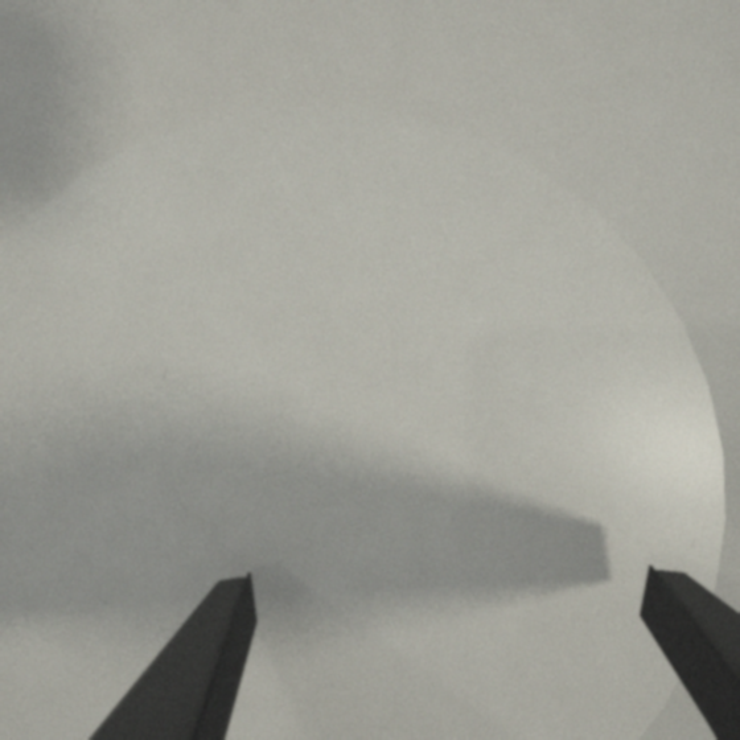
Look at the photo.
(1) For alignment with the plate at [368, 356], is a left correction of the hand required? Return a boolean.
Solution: true
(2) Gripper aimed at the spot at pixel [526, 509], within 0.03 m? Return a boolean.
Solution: true
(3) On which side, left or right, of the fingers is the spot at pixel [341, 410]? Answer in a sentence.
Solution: Measured against the claw, the spot at pixel [341, 410] lies left.
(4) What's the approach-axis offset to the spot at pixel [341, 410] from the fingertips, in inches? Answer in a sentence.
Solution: To be level with the spot at pixel [341, 410], the gripper must still advance 0.5 in.
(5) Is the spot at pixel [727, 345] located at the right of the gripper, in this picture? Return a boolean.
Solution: true
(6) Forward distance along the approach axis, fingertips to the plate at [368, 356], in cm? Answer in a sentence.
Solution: The axial distance from the jaws to the plate at [368, 356] is 1.4 cm.
